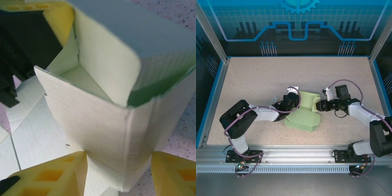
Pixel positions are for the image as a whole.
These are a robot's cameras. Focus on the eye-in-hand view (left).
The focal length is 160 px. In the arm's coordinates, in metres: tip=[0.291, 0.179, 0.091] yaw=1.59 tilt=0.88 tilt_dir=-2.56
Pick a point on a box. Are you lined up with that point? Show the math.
Box: at (128, 135)
Going straight down, the gripper lands at: (118, 158)
Offset right in the image ≈ 0.019 m
Offset up in the image ≈ 0.013 m
Image right, in the arm's axes = (cos(yaw), sin(yaw)) = (cos(1.59), sin(1.59)) = (-0.019, 1.000)
Image up, in the arm's axes = (-sin(yaw), cos(yaw)) = (-1.000, -0.019)
Move = offset right * image right + offset up * image up = 0.019 * (-0.019, 1.000) + 0.013 * (-1.000, -0.019) = (-0.013, 0.019) m
Target = tip + move = (0.291, 0.179) + (-0.013, 0.019) = (0.278, 0.198) m
Distance to move = sqrt((-0.013)^2 + 0.019^2) = 0.023 m
Lined up (within 0.02 m)? 0.023 >= 0.02, so no
